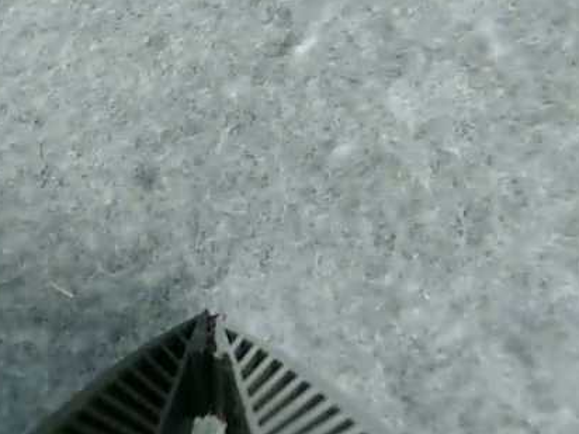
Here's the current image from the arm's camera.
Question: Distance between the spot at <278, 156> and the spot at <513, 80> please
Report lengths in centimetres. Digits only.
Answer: 5.5

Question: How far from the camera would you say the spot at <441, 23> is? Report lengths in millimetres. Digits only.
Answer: 150

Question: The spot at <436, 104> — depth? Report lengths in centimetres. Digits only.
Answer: 14.6

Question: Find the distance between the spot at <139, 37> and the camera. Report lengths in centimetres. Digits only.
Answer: 15.0

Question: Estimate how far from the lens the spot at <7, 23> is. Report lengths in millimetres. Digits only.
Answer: 151

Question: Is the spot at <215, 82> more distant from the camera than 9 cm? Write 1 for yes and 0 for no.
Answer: 1

